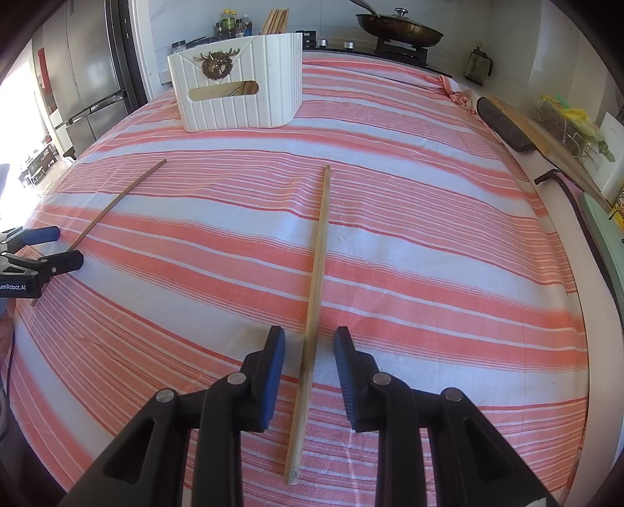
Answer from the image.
Query: distance from camera to the white ribbed utensil holder at (238, 84)?
Result: Approximately 20.6 cm
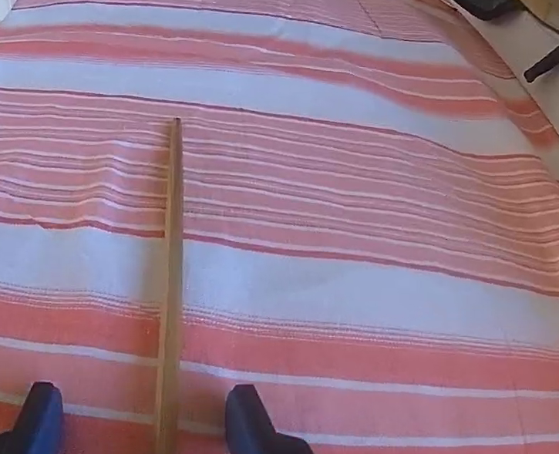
Query: distance from camera to pixel (376, 190)?
Result: Approximately 19.4 cm
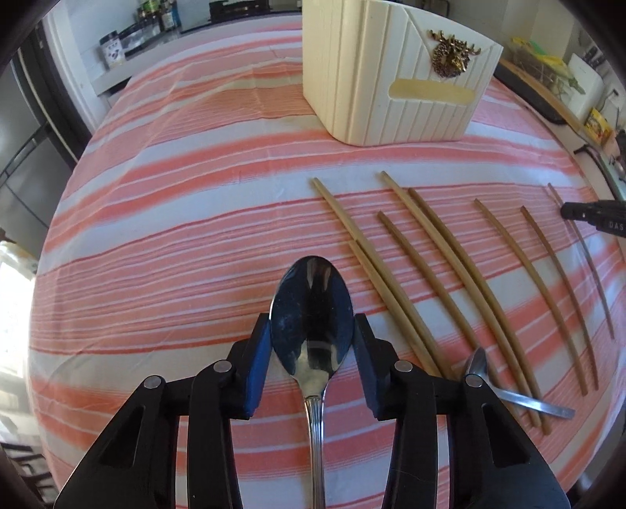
Query: distance from camera to the coral-and-white striped cloth at (196, 219)?
Result: Approximately 15.0 cm
